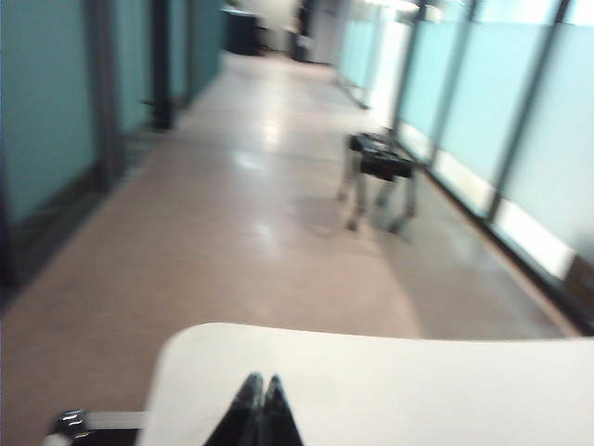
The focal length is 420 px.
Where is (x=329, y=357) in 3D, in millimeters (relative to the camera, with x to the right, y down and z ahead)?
(23, 126, 401)

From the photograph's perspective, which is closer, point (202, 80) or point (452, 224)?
point (452, 224)

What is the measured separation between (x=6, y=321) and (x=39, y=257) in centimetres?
33.3

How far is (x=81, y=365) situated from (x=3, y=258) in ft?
1.507

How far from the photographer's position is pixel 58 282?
1577 millimetres

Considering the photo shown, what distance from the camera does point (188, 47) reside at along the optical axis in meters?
3.793

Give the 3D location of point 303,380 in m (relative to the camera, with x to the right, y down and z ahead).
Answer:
(-0.001, 0.138, 0.372)

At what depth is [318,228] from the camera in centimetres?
224.6

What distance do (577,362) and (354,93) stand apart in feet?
17.958

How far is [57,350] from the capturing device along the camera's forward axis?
1.274 m

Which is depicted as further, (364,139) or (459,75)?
(459,75)

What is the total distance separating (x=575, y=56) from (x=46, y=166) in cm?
221.3

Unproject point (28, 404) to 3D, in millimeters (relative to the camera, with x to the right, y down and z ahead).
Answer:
(-720, 469, 1097)

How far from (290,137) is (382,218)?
1.600 metres

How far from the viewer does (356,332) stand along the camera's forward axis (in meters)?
1.524

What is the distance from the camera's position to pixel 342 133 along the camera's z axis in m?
4.064

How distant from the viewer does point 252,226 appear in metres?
2.179

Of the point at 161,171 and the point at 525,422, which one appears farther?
the point at 161,171

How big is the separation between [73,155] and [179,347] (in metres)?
1.744

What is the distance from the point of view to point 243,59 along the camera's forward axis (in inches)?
276.42

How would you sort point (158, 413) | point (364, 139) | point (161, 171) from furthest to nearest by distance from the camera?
point (161, 171)
point (364, 139)
point (158, 413)

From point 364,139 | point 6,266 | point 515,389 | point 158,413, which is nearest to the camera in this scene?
point 158,413

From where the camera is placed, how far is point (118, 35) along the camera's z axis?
2240mm
